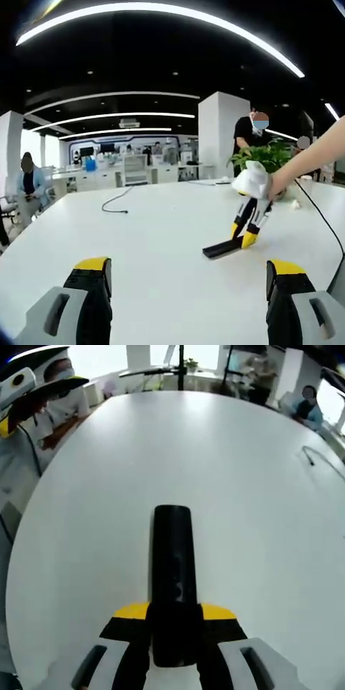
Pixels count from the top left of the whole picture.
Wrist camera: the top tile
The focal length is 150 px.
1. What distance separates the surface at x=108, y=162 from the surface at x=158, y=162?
Somewhere around 1177 millimetres.
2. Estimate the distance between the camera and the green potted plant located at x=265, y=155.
I'd say 678 millimetres.
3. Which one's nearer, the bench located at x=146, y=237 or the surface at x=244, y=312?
It's the surface at x=244, y=312.
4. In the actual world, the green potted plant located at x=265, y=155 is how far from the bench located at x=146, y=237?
It's about 681 millimetres.
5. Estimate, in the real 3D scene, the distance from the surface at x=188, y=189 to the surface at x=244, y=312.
Around 825 millimetres, point to point.
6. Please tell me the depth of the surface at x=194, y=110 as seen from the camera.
I'd estimate 4998 millimetres.
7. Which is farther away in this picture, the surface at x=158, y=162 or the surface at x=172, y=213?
Farther: the surface at x=158, y=162
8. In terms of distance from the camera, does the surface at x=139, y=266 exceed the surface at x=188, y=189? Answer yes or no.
no
